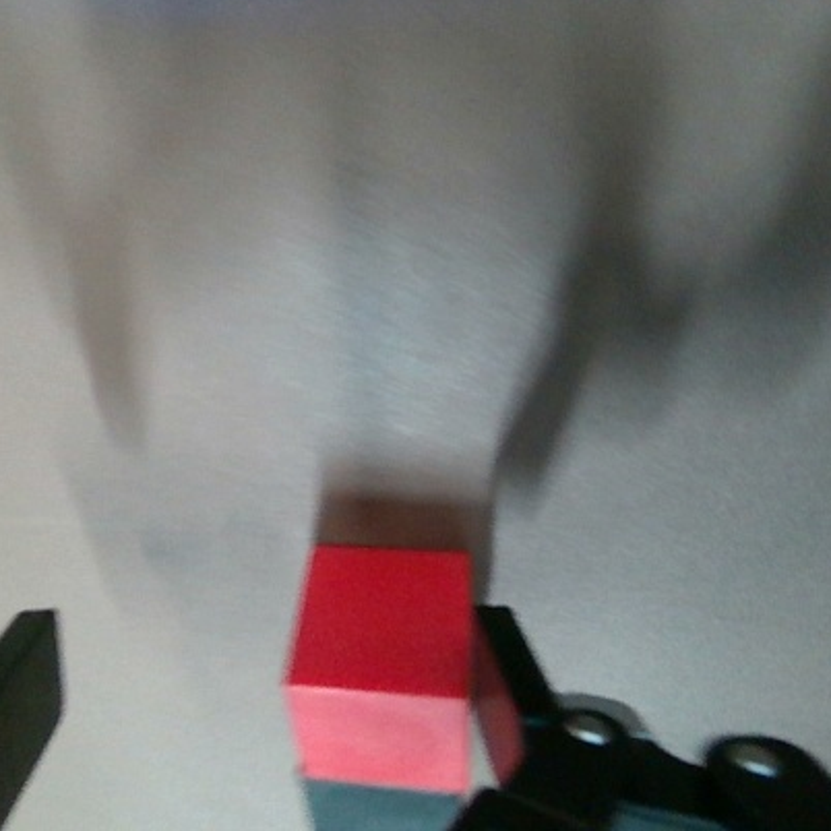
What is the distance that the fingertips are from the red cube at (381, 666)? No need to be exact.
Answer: approximately 1 inch
